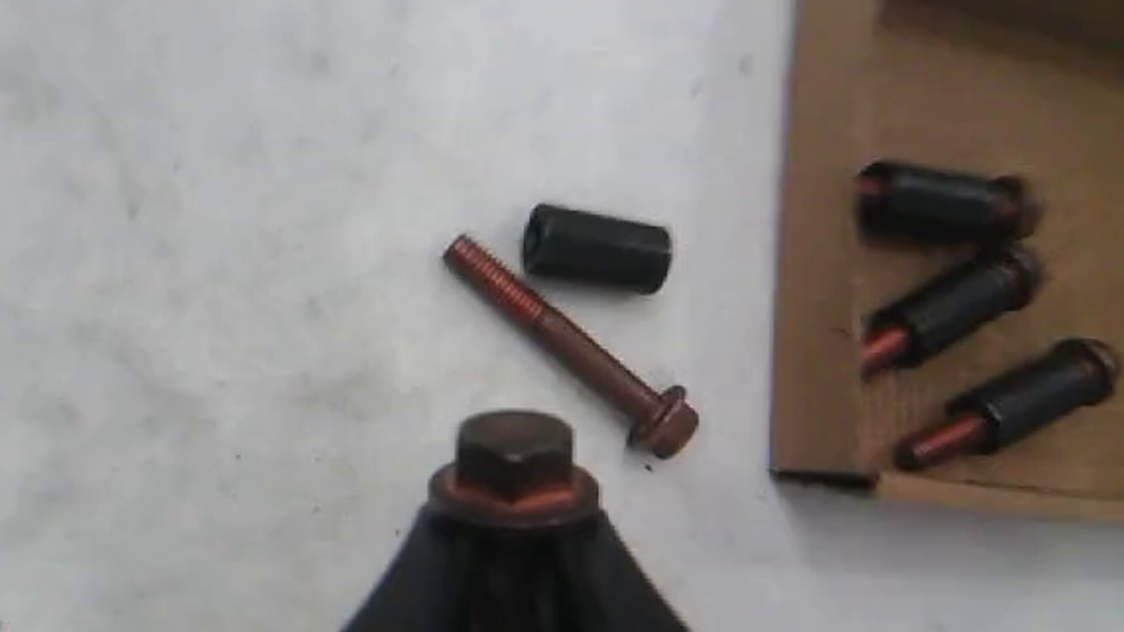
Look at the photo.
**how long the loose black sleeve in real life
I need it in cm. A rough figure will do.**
4 cm

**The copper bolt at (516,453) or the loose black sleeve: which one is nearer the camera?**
The copper bolt

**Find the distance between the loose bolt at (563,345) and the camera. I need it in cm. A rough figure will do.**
23 cm

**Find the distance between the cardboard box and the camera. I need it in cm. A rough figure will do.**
24 cm

